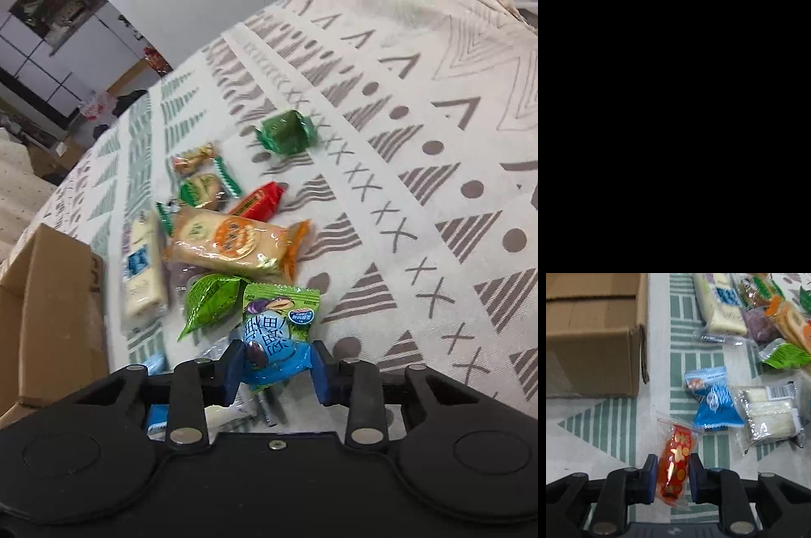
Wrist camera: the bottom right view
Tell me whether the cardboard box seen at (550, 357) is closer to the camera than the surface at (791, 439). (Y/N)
Y.
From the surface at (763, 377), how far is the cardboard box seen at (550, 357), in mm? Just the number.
200
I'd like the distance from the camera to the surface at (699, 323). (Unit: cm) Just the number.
24.8
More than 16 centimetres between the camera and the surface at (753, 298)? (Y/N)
Y.
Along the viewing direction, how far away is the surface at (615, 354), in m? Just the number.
0.128
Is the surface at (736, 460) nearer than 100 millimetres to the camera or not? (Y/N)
N.
